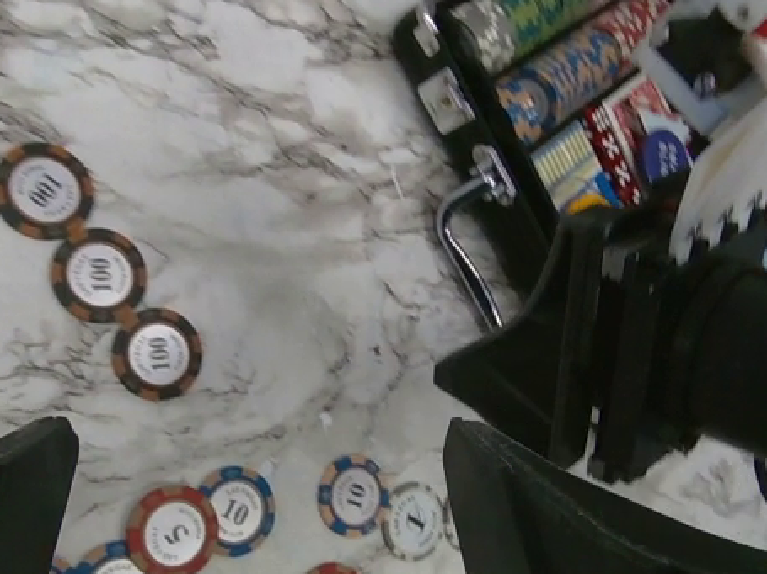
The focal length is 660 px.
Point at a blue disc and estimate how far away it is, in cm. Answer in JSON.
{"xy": [241, 495], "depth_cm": 29.7}
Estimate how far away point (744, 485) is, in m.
0.50
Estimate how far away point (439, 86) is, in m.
0.34
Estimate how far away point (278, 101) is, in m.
0.33
